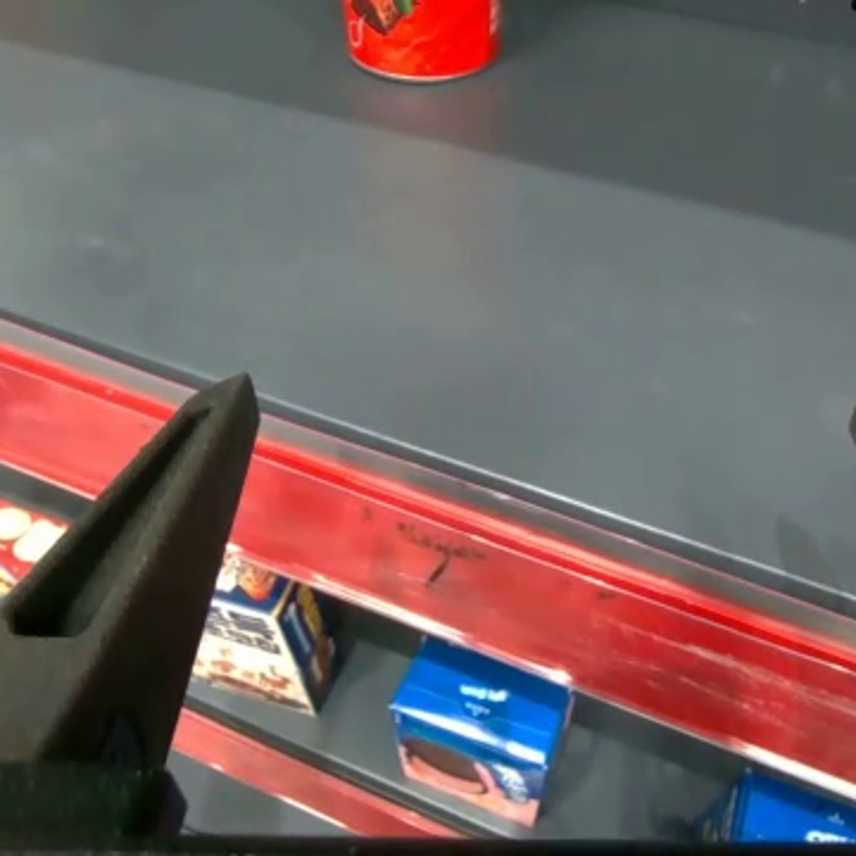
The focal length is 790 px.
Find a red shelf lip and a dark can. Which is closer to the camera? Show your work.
Red shelf lip: at (819, 700), depth ≈ 17.1 cm
Dark can: at (422, 39), depth ≈ 29.7 cm
Comparison: 17.1 < 29.7
Closer to the camera: red shelf lip
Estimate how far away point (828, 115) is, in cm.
28.8
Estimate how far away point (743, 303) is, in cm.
22.4
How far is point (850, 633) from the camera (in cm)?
16.5
